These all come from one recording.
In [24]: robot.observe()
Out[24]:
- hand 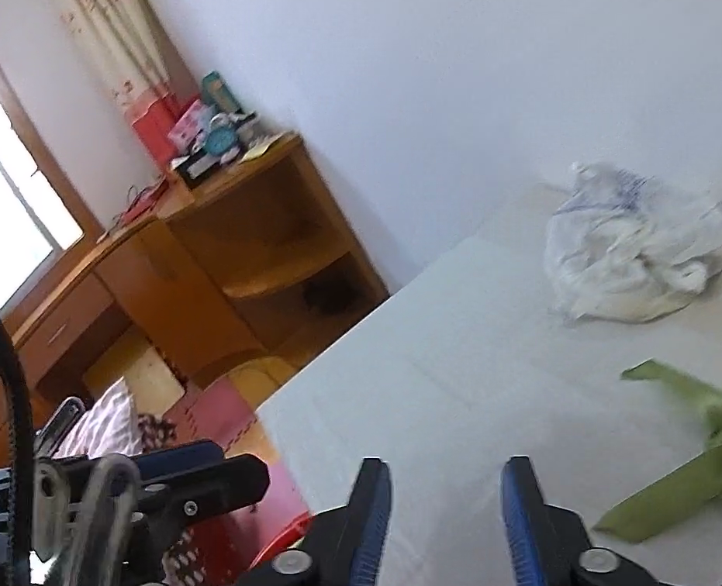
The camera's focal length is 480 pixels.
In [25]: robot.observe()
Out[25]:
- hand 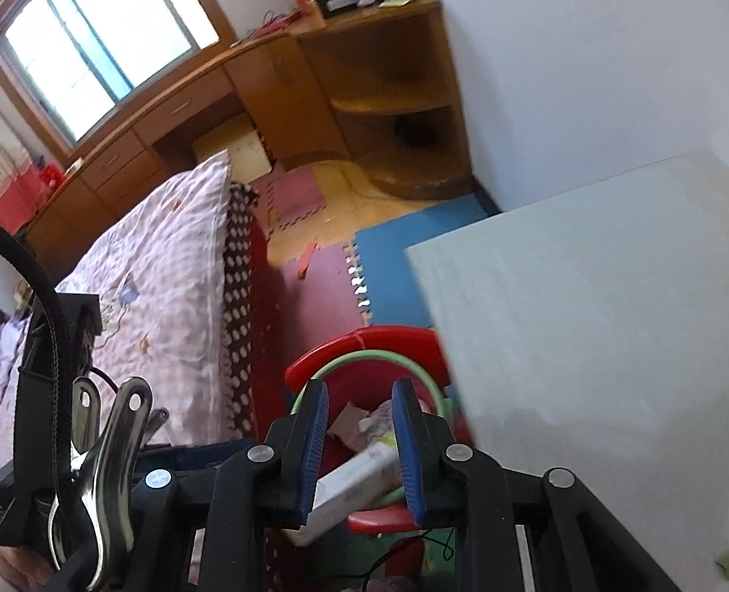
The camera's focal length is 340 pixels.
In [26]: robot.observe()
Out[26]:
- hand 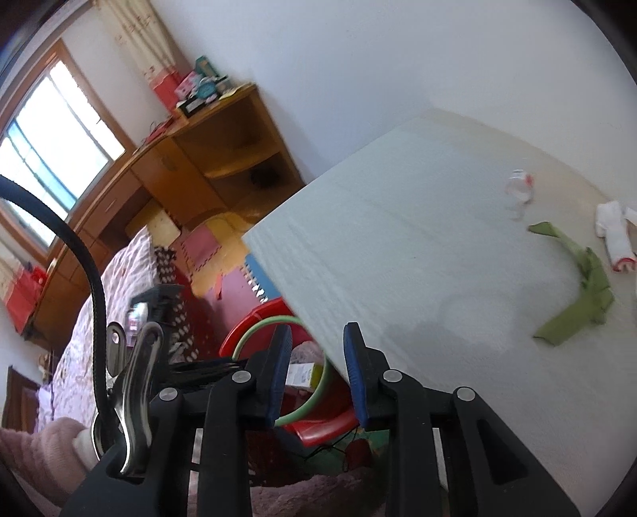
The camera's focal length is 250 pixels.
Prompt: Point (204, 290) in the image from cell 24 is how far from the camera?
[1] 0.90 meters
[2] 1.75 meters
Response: [2]

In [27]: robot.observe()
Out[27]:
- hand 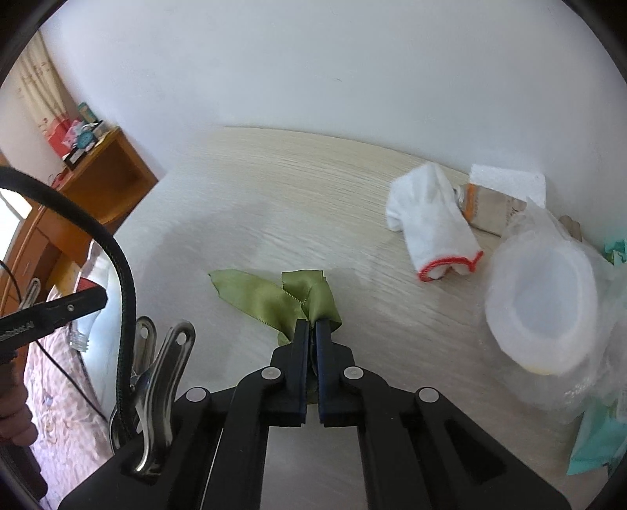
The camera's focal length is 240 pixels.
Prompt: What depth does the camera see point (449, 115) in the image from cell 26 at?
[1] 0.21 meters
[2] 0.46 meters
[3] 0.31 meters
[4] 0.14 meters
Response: [3]

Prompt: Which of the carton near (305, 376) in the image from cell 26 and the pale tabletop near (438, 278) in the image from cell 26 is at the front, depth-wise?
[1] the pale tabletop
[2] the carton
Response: [1]

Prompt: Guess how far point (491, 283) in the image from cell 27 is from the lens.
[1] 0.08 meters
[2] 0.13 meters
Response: [2]

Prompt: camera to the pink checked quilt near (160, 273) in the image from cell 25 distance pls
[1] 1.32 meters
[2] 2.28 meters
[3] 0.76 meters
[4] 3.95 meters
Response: [3]

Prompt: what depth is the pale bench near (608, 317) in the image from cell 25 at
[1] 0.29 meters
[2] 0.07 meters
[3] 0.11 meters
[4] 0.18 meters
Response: [4]

